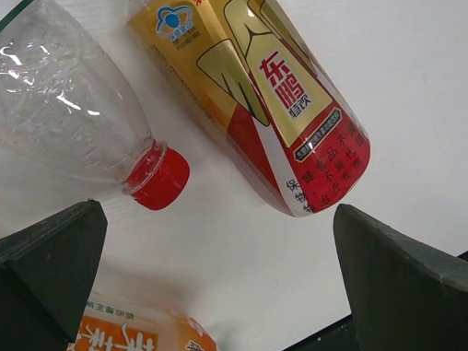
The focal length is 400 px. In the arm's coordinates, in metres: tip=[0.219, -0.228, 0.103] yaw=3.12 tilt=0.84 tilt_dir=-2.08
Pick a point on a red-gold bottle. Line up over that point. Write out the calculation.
Red-gold bottle: at (267, 87)
Spot straight below the gripper: (171, 183)
Error right in the image ≈ 0.040 m
Error up in the image ≈ 0.046 m
Image right, in the arm's axes = (cos(yaw), sin(yaw)) = (cos(3.12), sin(3.12)) = (-1.000, 0.022)
Image up, in the arm's axes = (-sin(yaw), cos(yaw)) = (-0.022, -1.000)
Move = error right · image right + error up · image up = 0.040 · (-1.000, 0.022) + 0.046 · (-0.022, -1.000) = (-0.041, -0.045) m
Target = tip + move = (0.219, -0.228) + (-0.041, -0.045) = (0.178, -0.273) m
Length of the move = √((-0.041)² + (-0.045)²) = 0.061 m
Lined up already (within 0.02 m)? 0.061 ≥ 0.02, so no
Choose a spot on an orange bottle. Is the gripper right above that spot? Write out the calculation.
Orange bottle: at (120, 346)
Spot straight below the gripper: (171, 183)
Error right in the image ≈ -0.030 m
Error up in the image ≈ -0.074 m
Image right, in the arm's axes = (cos(yaw), sin(yaw)) = (cos(3.12), sin(3.12)) = (-1.000, 0.022)
Image up, in the arm's axes = (-sin(yaw), cos(yaw)) = (-0.022, -1.000)
Move = error right · image right + error up · image up = -0.030 · (-1.000, 0.022) + (-0.074) · (-0.022, -1.000) = (0.032, 0.073) m
Target = tip + move = (0.219, -0.228) + (0.032, 0.073) = (0.251, -0.155) m
Length of the move = √(0.032² + 0.073²) = 0.080 m
Lined up (within 0.02 m)? 0.080 ≥ 0.02, so no
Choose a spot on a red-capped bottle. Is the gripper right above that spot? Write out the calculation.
Red-capped bottle: at (38, 97)
Spot straight below the gripper: (171, 183)
Error right in the image ≈ -0.057 m
Error up in the image ≈ 0.043 m
Image right, in the arm's axes = (cos(yaw), sin(yaw)) = (cos(3.12), sin(3.12)) = (-1.000, 0.022)
Image up, in the arm's axes = (-sin(yaw), cos(yaw)) = (-0.022, -1.000)
Move = error right · image right + error up · image up = -0.057 · (-1.000, 0.022) + 0.043 · (-0.022, -1.000) = (0.056, -0.044) m
Target = tip + move = (0.219, -0.228) + (0.056, -0.044) = (0.275, -0.272) m
Length of the move = √(0.056² + (-0.044)²) = 0.071 m
Lined up (within 0.02 m)? 0.071 ≥ 0.02, so no
